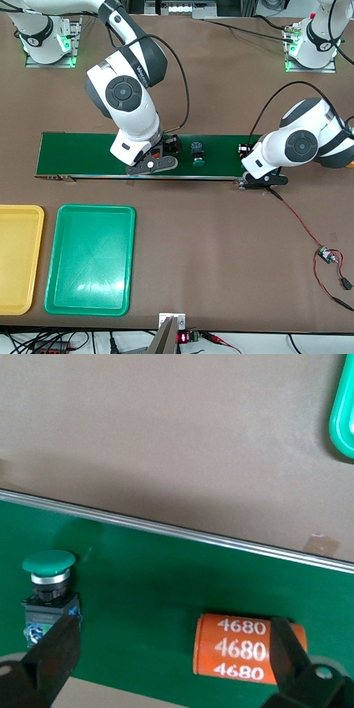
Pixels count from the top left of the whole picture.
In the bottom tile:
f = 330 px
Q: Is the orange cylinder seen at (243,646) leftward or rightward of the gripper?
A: right
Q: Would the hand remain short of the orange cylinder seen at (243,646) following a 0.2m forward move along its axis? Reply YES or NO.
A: NO
